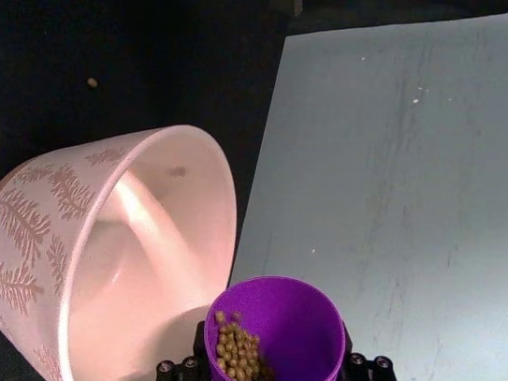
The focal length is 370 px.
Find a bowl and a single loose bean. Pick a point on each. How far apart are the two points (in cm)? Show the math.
Bowl: at (38, 226), depth ≈ 12.8 cm
Single loose bean: at (91, 82), depth ≈ 20.5 cm
Gap across the image ≈ 7.6 cm
Depth gap = 20.5 − 12.8 = 7.7 cm
Total distance = √(gap across the image² + depth gap²) = √(7.6² + 7.7²) = 10.8 cm
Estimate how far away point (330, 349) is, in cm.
14.7
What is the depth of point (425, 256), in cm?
65.8
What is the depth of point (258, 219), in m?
0.772
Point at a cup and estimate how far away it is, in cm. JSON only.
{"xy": [297, 334], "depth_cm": 15.9}
